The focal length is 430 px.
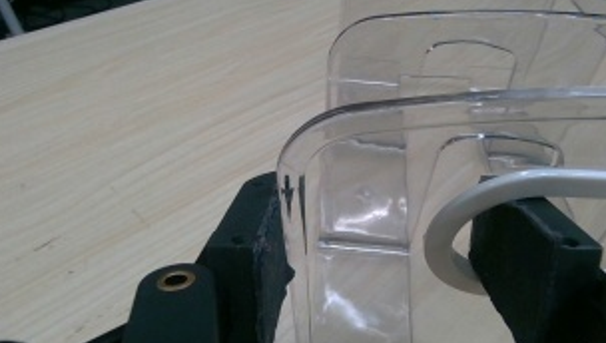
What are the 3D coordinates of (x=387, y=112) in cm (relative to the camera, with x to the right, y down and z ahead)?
(1.3, -0.9, 6.6)

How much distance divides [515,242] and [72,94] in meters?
0.35

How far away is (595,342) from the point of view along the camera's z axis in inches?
2.48

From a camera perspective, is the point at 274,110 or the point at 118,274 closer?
the point at 118,274

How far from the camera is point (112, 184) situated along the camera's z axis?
27.2 cm

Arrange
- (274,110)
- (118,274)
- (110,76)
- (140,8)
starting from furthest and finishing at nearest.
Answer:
(140,8) → (110,76) → (274,110) → (118,274)

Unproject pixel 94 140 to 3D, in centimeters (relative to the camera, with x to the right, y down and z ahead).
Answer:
(-13.8, -2.1, 30.4)

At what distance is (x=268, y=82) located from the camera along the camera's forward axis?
0.35 meters

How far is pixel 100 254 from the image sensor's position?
0.23m

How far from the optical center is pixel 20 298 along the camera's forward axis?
218 mm

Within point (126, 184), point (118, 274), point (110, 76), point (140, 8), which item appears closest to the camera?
point (118, 274)

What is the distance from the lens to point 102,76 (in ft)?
1.19

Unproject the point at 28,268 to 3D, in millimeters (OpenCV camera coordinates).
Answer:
(-137, 49, 230)

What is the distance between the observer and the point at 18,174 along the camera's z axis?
281 mm

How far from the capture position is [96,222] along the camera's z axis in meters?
0.25

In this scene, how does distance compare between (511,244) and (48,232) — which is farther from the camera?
(48,232)

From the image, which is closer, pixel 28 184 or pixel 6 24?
pixel 28 184

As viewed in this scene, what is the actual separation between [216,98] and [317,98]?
0.251 feet

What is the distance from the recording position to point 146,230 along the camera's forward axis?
0.805 ft

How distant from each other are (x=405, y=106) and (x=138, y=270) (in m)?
0.20

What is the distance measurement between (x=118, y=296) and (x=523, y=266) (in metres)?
0.20

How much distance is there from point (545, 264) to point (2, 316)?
23.4cm

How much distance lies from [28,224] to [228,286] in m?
0.22
